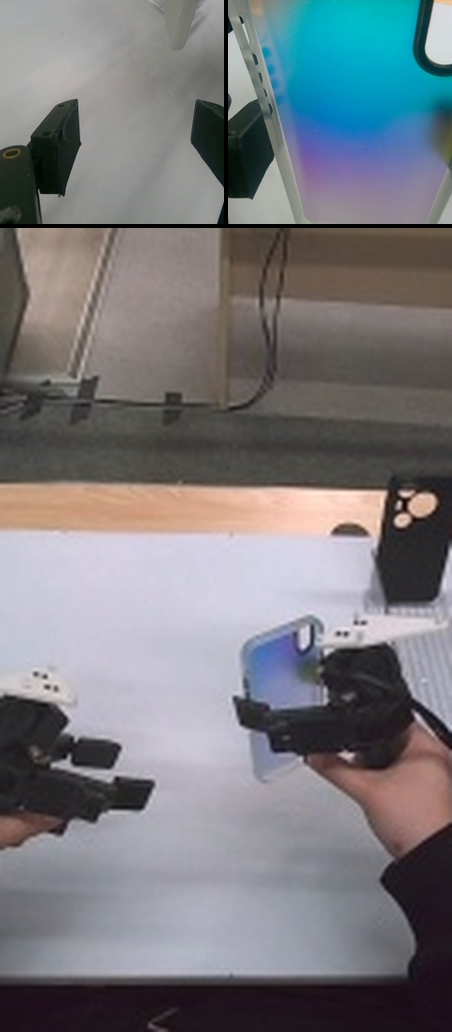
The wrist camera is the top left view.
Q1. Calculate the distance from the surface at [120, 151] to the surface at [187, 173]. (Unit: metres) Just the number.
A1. 0.076

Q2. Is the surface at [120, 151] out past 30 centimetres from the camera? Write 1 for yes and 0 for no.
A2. 0

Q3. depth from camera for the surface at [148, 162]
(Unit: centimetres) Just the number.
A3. 19.7

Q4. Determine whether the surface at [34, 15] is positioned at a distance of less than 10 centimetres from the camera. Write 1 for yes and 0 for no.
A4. 0

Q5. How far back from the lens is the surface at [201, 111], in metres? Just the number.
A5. 0.101

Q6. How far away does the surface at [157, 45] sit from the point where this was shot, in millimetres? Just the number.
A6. 274

